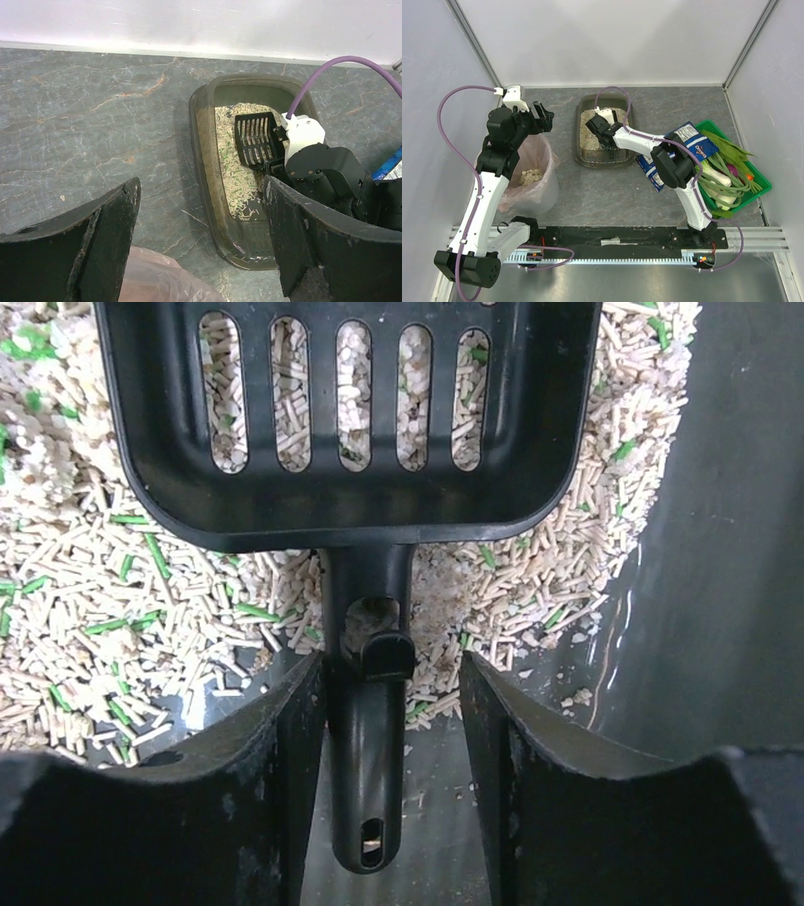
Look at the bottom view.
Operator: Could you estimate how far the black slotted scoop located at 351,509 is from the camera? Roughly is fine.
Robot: 12 cm.
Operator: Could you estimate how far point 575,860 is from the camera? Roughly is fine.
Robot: 6 cm.
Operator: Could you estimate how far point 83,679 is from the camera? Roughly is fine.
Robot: 14 cm.
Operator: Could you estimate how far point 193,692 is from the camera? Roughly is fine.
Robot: 15 cm.
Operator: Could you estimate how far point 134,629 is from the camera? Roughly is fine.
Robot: 14 cm.
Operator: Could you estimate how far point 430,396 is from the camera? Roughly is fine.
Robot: 13 cm.
